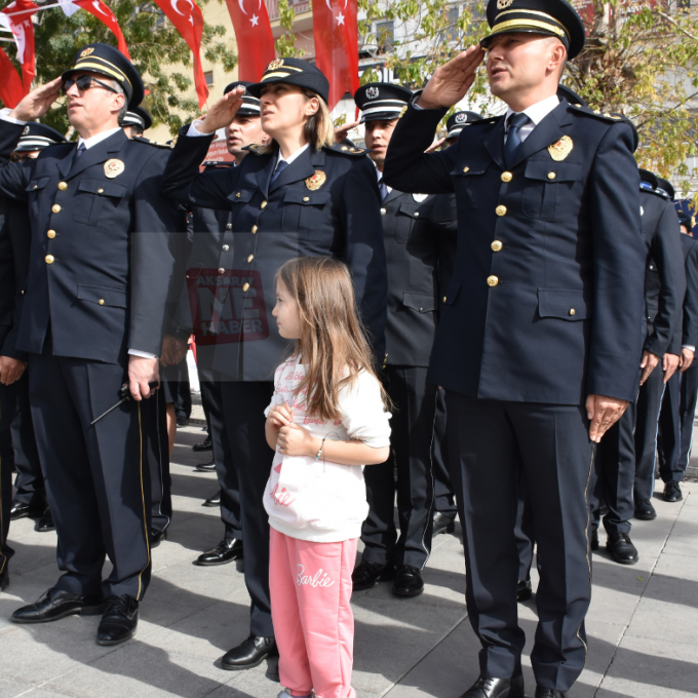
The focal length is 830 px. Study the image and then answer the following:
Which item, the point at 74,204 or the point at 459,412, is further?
the point at 74,204

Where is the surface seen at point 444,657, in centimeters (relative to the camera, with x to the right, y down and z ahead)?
(37, 118, 318)

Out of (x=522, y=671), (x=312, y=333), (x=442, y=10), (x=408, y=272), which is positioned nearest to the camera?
(x=312, y=333)

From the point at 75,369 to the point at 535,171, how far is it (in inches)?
78.5

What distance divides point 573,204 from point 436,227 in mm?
1496

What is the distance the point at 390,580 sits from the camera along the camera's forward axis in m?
4.07

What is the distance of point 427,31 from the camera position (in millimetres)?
10614

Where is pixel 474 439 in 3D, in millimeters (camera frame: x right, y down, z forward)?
(428, 309, 2847)

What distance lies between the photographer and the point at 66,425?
3.57 metres

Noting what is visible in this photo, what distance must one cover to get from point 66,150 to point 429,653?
104 inches

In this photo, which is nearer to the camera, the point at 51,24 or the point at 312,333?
the point at 312,333

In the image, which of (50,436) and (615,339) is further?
(50,436)

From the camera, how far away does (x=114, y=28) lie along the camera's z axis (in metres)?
8.89

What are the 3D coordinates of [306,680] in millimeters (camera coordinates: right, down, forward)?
(-133, 1030, 2585)

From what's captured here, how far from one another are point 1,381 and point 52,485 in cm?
62

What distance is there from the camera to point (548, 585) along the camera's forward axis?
2.74m

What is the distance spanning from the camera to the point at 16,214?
12.9 ft

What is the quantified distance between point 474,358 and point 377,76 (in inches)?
350

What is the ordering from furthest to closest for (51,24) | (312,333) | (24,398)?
(51,24)
(24,398)
(312,333)

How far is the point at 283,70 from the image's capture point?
3.22m

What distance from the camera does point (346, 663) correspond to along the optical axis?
2483 mm

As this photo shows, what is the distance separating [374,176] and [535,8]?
90 centimetres

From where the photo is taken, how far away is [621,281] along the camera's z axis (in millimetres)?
2619
